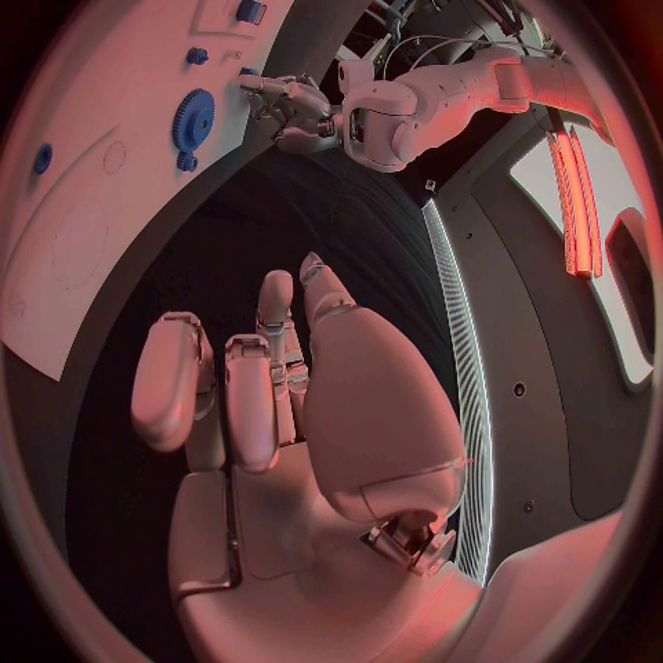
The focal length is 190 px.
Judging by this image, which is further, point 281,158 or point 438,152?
point 438,152

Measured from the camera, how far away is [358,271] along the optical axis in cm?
107.6

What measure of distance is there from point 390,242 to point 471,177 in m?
1.806

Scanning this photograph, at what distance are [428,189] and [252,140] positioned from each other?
10.249 ft

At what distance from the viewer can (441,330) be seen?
4.708ft

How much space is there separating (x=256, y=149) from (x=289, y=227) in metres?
0.567

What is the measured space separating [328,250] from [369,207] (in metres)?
0.723

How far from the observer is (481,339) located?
49.14 inches

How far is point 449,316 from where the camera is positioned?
59.49 inches

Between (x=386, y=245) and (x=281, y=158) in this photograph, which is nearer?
(x=281, y=158)

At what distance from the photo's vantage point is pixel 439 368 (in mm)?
1256

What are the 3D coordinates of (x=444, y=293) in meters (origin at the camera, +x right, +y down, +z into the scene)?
(1.183, -0.310, 1.647)

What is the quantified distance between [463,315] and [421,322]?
54.1cm

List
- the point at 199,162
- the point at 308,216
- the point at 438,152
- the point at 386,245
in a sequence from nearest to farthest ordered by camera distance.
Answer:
the point at 199,162, the point at 308,216, the point at 386,245, the point at 438,152

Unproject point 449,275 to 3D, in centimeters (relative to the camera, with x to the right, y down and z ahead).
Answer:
(128.0, -47.0, 166.2)

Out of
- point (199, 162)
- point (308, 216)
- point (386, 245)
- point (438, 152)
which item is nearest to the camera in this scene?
point (199, 162)

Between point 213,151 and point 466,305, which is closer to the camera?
point 213,151

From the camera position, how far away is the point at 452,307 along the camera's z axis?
152.2cm

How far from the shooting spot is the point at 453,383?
1311 millimetres

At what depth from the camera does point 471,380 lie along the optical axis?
46.39 inches

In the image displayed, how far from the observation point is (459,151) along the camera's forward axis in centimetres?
177.1

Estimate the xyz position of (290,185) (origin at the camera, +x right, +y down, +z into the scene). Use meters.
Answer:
(-0.216, -0.713, 0.994)

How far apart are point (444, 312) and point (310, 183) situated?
147.0 cm
